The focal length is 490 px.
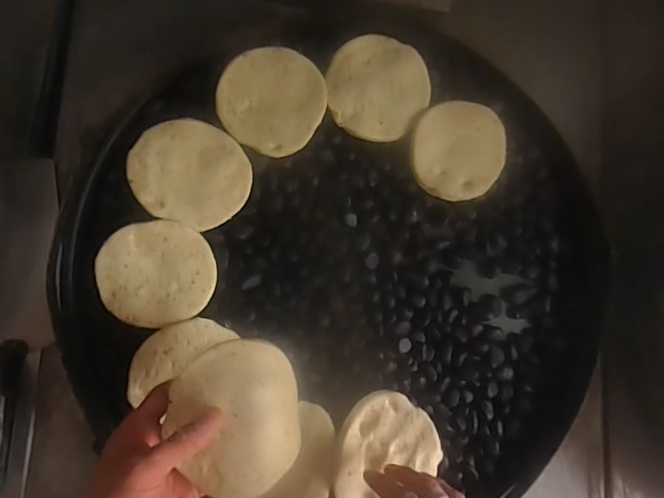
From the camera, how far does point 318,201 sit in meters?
0.52

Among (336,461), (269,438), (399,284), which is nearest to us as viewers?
(269,438)

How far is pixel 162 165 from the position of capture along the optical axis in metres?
0.49

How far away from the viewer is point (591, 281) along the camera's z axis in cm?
52.5

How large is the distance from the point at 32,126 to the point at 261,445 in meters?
0.43

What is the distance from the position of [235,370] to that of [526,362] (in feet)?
1.09

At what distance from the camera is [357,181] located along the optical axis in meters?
0.53

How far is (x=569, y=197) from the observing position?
54.6 centimetres

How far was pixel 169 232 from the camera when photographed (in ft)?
1.57

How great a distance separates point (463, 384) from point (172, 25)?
20.23 inches

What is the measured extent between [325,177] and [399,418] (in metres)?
0.26

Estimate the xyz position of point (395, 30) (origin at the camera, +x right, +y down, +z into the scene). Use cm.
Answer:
(7.3, -25.0, 55.8)

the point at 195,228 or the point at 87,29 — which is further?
the point at 87,29

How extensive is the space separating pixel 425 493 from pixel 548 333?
234 mm

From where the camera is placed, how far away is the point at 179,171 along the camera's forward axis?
1.602ft

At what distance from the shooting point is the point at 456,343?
1.709 ft

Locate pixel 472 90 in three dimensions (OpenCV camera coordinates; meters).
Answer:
(0.161, -0.182, 0.559)

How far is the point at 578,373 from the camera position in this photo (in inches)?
19.97

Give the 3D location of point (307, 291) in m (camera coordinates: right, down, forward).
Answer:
(-0.025, 0.044, 0.507)

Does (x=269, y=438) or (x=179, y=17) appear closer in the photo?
(x=269, y=438)

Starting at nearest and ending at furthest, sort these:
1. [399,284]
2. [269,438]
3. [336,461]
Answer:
1. [269,438]
2. [336,461]
3. [399,284]

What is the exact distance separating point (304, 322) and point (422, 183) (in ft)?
0.65

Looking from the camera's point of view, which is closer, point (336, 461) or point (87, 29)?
point (336, 461)
